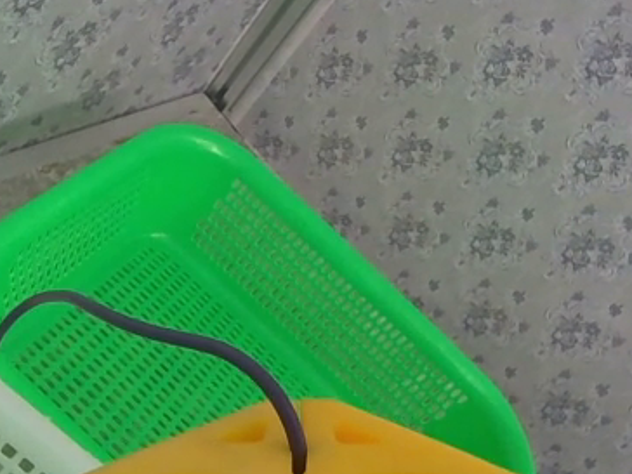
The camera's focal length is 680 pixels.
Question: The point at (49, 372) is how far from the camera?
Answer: 43.2 centimetres

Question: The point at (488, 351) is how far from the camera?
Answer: 72.1 centimetres

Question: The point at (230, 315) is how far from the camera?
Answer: 54.5 centimetres

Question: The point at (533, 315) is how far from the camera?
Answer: 67.9 centimetres

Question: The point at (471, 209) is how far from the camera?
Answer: 67.0 centimetres

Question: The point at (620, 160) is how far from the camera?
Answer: 58.5 centimetres

